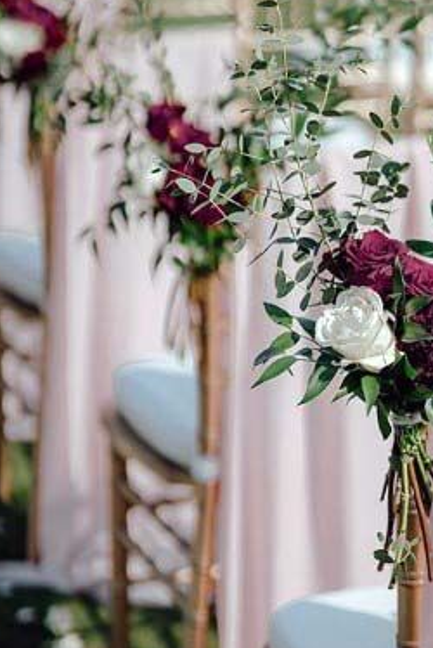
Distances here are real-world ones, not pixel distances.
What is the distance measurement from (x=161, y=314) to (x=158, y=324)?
0.9 inches

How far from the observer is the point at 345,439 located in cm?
257

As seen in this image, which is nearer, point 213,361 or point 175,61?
point 213,361

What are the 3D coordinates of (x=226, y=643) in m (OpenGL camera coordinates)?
(0.02, -0.53, -2.64)

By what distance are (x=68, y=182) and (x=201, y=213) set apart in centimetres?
100

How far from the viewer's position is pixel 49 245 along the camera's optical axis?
11.1 feet

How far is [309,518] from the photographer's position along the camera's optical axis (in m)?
2.62

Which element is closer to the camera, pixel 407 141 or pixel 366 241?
pixel 366 241

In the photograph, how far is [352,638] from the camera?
84.4 inches

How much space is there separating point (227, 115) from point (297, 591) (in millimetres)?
1362

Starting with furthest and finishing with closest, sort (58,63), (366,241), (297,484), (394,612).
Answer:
(58,63) > (297,484) > (394,612) > (366,241)

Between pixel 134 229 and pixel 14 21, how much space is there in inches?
19.8

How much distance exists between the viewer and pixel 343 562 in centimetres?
262

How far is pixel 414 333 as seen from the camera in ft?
5.46

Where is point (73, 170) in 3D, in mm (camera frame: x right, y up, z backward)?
(-301, 323, -3338)

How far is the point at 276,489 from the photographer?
2586 mm

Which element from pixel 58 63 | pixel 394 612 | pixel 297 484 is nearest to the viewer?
pixel 394 612

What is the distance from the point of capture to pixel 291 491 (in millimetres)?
2592

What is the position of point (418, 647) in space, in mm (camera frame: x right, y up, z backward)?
(240, -384, -1880)

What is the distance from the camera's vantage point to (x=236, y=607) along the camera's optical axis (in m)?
2.63

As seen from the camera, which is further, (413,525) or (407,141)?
(407,141)

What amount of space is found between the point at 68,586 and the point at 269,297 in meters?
1.27

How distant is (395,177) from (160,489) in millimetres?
1951
